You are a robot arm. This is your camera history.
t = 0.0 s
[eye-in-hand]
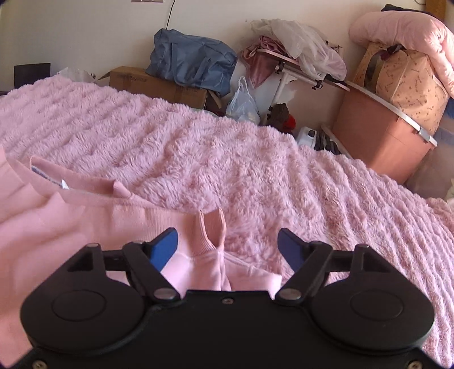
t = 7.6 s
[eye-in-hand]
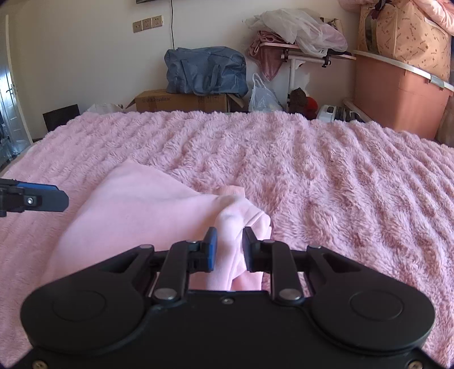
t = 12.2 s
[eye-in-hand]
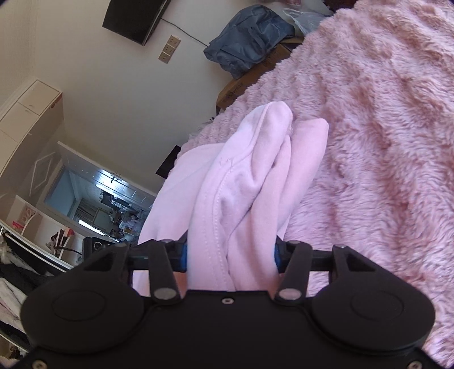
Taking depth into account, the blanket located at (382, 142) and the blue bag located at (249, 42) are 45.3 in apart.
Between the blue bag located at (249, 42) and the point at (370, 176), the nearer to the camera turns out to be the point at (370, 176).
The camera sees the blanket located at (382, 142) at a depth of 6.8 in.
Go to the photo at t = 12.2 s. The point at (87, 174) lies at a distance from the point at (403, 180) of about 143.3 in.
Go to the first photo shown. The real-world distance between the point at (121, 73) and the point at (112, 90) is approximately 28.9 in.
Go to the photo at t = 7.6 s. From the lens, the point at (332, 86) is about 47.1 in away.
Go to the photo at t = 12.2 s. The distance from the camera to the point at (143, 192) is 114.8 in.
